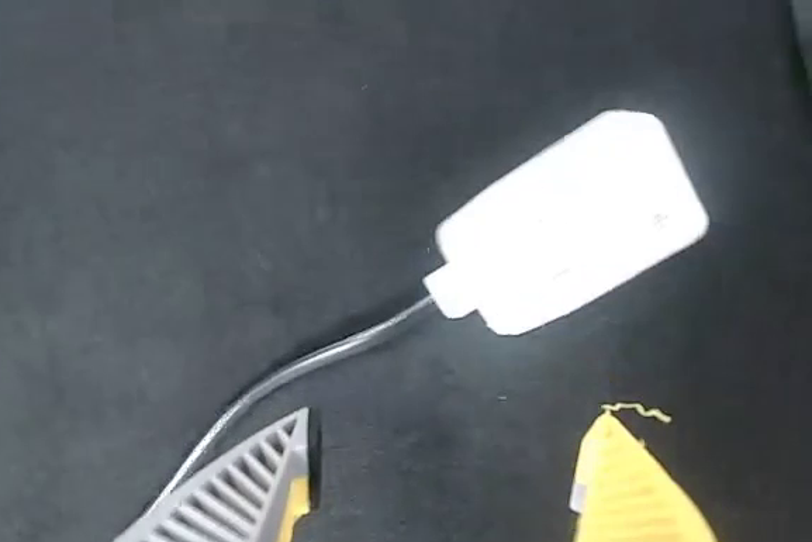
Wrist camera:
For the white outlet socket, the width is 3 cm.
